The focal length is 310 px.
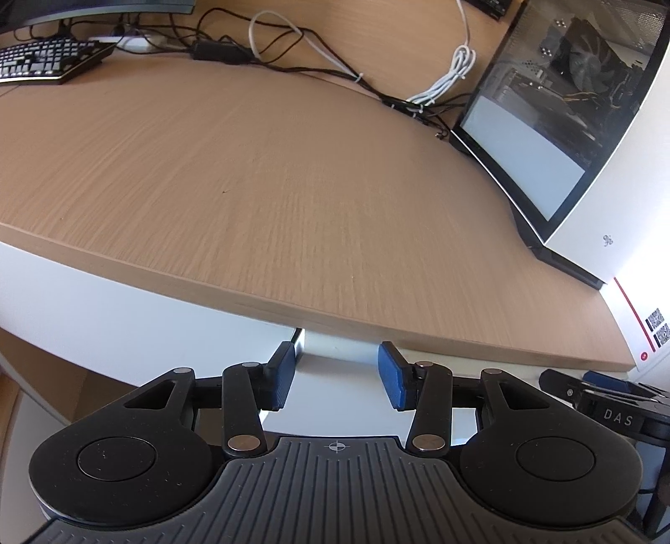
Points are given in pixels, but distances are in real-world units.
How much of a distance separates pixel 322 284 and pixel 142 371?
11.8 centimetres

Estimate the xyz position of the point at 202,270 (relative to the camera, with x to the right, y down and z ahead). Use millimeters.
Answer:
(-58, -2, 124)

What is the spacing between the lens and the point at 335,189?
0.698 ft

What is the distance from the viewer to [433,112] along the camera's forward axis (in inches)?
23.17

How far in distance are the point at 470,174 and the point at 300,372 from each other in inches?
16.43

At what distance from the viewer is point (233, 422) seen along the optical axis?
64mm

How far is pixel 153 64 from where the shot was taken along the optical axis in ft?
1.09

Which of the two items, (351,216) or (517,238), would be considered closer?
(351,216)

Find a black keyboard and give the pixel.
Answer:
(46, 63)

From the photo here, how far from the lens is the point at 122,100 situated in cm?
21.0

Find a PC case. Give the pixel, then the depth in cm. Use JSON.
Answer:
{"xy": [557, 113], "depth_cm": 29.0}

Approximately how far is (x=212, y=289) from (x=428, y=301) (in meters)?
0.11

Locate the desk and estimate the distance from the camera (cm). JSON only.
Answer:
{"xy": [268, 201], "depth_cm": 17.3}

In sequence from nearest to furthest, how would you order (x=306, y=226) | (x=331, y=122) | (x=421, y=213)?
(x=306, y=226) → (x=421, y=213) → (x=331, y=122)

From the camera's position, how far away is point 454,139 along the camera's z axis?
1.764 feet

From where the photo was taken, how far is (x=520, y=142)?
365 mm

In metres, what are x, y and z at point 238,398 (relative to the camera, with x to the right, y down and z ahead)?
(-0.026, 0.032, 0.074)

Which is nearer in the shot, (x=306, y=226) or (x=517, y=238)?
(x=306, y=226)

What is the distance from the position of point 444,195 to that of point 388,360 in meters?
0.23

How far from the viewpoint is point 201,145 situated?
0.19m
